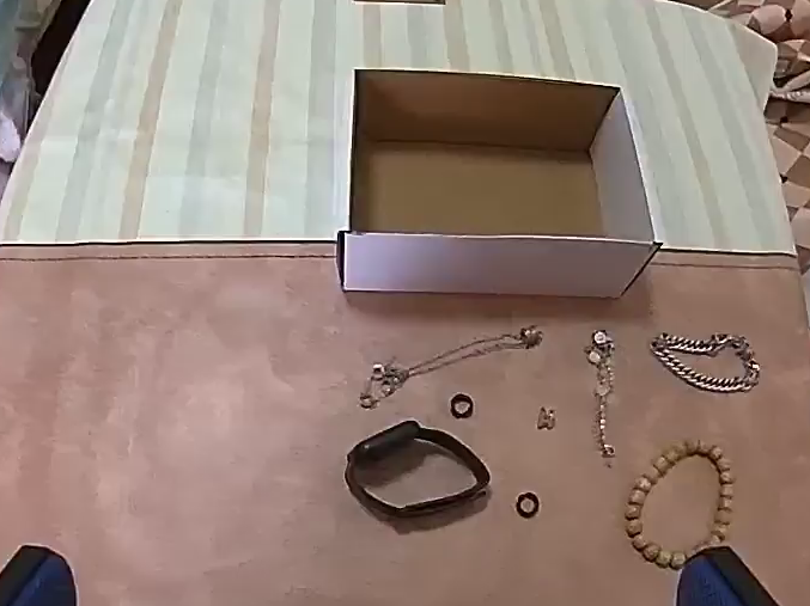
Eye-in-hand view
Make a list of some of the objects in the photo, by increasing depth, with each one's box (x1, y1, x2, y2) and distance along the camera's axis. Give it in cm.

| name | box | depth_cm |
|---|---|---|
| black ring | [345, 421, 491, 520] | 38.5 |
| silver necklace | [359, 325, 543, 409] | 42.5 |
| silver necklace | [651, 332, 761, 393] | 44.1 |
| white cardboard box | [339, 69, 658, 298] | 47.9 |

